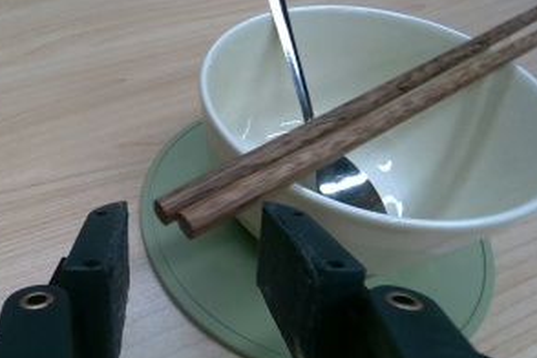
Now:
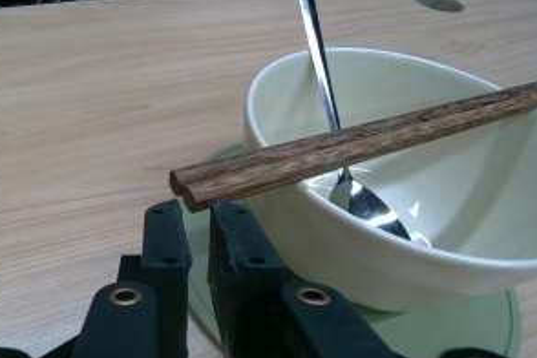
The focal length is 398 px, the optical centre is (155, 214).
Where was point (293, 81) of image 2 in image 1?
[255, 48]
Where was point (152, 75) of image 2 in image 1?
[128, 48]
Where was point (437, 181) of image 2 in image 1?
[411, 140]
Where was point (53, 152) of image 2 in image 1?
[28, 135]
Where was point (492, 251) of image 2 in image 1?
[460, 208]
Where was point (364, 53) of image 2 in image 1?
[330, 11]
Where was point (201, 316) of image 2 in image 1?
[173, 289]
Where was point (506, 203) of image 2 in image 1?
[475, 159]
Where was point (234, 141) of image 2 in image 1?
hidden
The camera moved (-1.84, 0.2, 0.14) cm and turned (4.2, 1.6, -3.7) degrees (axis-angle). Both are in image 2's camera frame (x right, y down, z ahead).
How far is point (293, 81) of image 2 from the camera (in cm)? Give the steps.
Same point in image 1: (255, 48)
Lens distortion: small
Corrected for the turn = (255, 48) rotated by (-4.2, -1.6, 3.7) degrees = (250, 88)
Shift in x = 250 - 293 = -43 px
Pixels from centre = 250 - 155 = 95 px
Depth = (focal length * move right - pixels from centre * move ahead) / shift = (398 * (-1.84) - 95 * 0.14) / (-43) = (-732.32 - 13.3) / (-43) = -745.62 / (-43) = 17.3 cm
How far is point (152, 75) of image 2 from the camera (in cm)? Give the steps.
Same point in image 1: (128, 48)
Lens distortion: small
Corrected for the turn = (128, 48) rotated by (-4.2, -1.6, 3.7) degrees = (127, 79)
Shift in x = 127 - 152 = -25 px
Pixels from centre = 127 - 155 = -28 px
Depth = (focal length * move right - pixels from centre * move ahead) / shift = (398 * (-1.84) - (-28) * 0.14) / (-25) = (-732.32 - (-3.92)) / (-25) = -728.4 / (-25) = 29.1 cm
